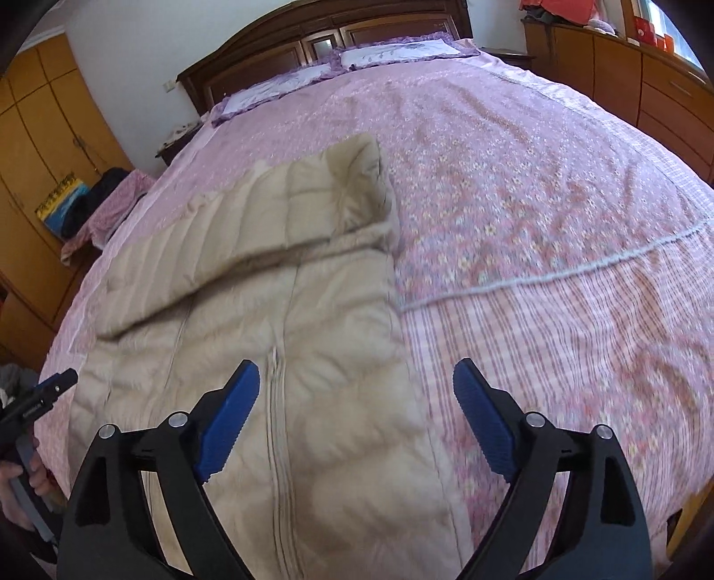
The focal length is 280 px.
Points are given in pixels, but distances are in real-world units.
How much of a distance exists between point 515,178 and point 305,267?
0.815ft

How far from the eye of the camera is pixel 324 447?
0.130 m

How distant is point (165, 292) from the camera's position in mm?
240

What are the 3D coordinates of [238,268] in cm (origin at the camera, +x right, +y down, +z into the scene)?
(-10.4, -2.1, 23.1)

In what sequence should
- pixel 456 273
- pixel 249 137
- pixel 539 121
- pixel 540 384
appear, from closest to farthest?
pixel 540 384 < pixel 456 273 < pixel 539 121 < pixel 249 137

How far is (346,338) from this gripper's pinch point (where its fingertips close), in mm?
39

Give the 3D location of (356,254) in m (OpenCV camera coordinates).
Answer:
(0.002, -0.028, 0.207)

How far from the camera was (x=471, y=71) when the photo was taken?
2.234ft

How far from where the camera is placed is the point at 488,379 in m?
0.143

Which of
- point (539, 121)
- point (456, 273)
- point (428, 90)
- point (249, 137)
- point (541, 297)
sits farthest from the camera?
point (249, 137)

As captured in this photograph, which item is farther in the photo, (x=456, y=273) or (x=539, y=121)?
(x=539, y=121)

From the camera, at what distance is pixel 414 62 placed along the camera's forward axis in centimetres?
93.0

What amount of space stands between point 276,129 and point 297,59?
1.207 metres

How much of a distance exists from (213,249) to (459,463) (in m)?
0.260

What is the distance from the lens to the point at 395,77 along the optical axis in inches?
29.07

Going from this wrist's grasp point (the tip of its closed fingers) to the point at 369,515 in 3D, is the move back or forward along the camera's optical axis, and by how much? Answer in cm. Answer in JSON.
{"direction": "back", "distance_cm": 2.9}

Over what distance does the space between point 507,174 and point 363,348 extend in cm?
25.9

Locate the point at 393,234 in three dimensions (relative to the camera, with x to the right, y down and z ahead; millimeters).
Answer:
(31, -46, 216)

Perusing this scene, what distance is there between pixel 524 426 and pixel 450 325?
0.116 meters

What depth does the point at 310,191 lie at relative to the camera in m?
0.241

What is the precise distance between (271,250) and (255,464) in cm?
16.1

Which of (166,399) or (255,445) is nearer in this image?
(255,445)

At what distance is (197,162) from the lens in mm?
758

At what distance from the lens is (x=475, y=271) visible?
19.5cm

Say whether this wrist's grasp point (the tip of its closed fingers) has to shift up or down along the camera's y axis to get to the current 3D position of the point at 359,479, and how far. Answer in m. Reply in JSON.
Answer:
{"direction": "down", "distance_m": 0.056}

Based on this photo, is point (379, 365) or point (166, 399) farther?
point (166, 399)

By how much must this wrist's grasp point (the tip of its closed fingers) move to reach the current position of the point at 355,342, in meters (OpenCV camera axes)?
(0.000, -0.006, 0.035)
